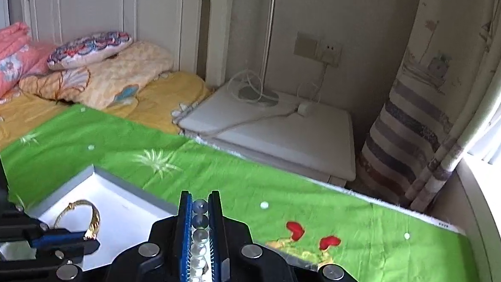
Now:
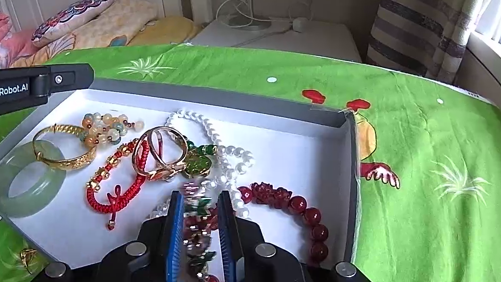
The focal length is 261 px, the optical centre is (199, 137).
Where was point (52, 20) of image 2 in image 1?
[70, 49]
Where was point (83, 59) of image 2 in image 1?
[98, 128]
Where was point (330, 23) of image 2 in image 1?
[334, 109]
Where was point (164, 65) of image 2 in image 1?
[173, 164]
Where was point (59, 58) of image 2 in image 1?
[73, 108]
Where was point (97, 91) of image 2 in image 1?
[112, 185]
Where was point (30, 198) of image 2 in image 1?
out of view
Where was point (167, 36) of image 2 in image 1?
[177, 94]
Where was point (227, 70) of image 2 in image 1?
[228, 185]
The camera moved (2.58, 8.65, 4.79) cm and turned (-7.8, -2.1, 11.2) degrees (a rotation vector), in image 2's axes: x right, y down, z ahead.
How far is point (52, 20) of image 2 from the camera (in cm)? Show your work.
Match in image 1: (70, 49)
Lens distortion: too large to triangulate
Depth ≈ 79.9 cm
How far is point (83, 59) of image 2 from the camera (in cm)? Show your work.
Match in image 1: (98, 128)
Lens distortion: too large to triangulate
Depth ≈ 39.3 cm
